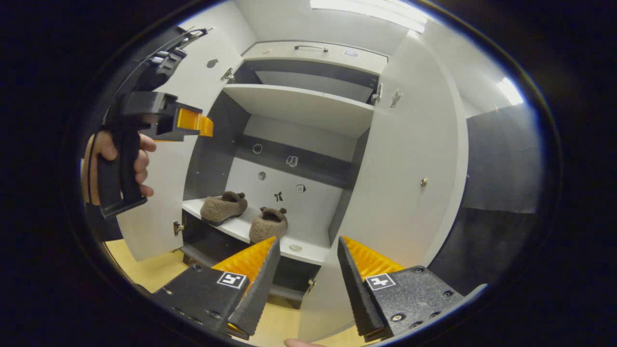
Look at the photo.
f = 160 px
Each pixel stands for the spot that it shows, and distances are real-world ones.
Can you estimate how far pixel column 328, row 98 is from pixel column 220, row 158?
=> 48.1 cm
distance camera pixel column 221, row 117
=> 45.3 cm
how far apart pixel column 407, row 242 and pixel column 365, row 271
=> 6.0 cm
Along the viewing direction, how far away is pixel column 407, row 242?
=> 11.0 cm
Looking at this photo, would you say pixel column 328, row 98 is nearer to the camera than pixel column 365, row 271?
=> no
